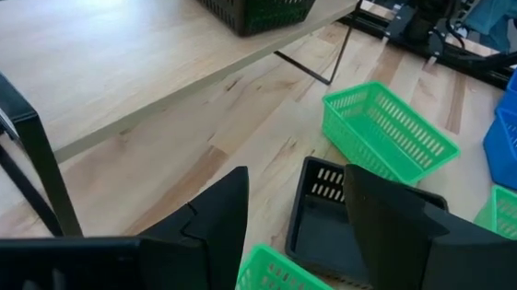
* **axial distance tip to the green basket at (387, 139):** 0.315 metres
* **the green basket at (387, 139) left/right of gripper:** right
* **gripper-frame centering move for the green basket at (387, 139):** right: 0.166 metres, down: 0.113 metres
